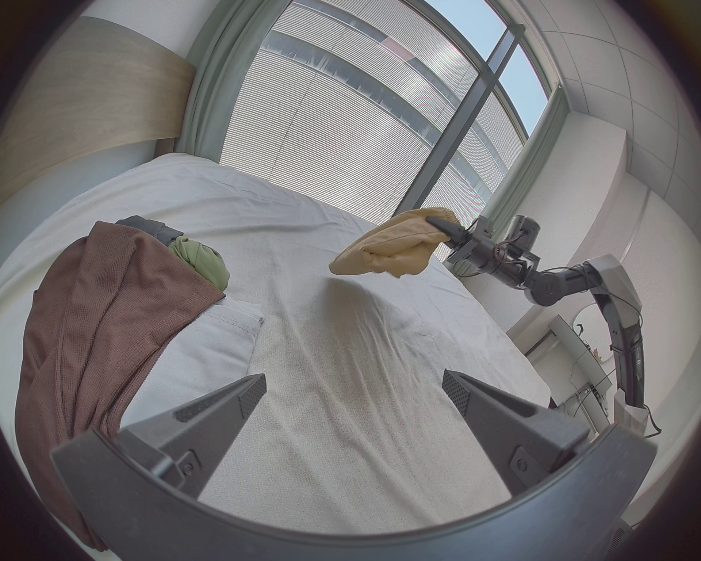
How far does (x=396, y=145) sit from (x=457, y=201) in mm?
745

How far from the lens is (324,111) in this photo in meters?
0.884

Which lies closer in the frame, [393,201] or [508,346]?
[508,346]

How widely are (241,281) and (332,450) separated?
1.010 feet

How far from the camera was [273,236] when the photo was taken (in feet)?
1.606

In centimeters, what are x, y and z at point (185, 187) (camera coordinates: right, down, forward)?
(-53.4, -30.1, 45.0)

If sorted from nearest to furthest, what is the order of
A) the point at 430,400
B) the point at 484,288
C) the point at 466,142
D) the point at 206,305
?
the point at 206,305, the point at 430,400, the point at 466,142, the point at 484,288

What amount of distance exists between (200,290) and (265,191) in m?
0.739

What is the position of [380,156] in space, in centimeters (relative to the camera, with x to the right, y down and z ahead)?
(21.1, -87.1, 116.6)

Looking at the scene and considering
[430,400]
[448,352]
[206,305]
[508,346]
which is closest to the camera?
[206,305]

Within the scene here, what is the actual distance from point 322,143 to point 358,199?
46.8 centimetres

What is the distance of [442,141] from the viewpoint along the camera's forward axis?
1.170 m

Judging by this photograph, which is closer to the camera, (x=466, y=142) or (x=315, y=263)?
(x=315, y=263)

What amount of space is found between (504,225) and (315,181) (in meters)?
1.941

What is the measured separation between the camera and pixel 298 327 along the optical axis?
31.3 cm

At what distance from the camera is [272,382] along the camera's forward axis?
0.726 ft

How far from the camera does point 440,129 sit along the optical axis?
1141 millimetres

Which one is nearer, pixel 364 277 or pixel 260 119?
pixel 364 277

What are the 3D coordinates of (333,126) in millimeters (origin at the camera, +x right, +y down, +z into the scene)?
(-102, -945, 956)

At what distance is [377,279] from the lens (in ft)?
1.963

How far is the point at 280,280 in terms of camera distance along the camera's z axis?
37.8 cm

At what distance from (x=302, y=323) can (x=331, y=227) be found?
0.539 m

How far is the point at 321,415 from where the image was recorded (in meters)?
0.216
